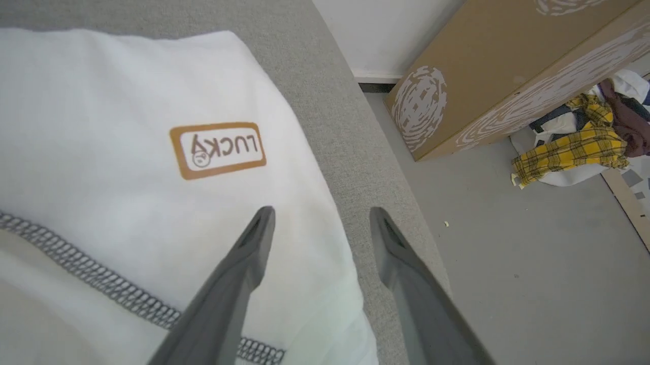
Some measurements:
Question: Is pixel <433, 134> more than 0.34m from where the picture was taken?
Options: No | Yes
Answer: Yes

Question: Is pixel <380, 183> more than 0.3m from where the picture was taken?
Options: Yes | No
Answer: No

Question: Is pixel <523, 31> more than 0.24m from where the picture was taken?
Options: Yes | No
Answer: Yes

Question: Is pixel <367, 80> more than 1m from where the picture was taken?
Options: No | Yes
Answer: No

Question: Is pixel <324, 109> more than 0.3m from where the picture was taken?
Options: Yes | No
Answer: No

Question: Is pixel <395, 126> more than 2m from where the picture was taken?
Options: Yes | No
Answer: No

